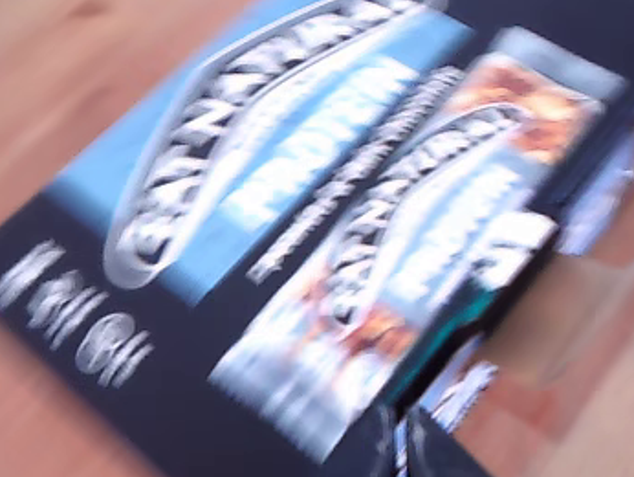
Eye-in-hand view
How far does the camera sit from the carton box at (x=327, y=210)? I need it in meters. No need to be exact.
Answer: It's roughly 0.26 m from the lens.
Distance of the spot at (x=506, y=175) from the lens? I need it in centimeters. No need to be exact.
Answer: It's roughly 26 cm from the lens.
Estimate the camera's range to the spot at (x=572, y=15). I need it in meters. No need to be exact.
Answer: 0.29 m or so.
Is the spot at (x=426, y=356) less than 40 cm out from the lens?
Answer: yes
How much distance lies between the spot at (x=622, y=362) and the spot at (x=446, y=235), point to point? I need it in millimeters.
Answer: 115 mm or so.
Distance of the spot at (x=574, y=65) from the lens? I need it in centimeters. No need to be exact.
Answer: That's 28 cm.
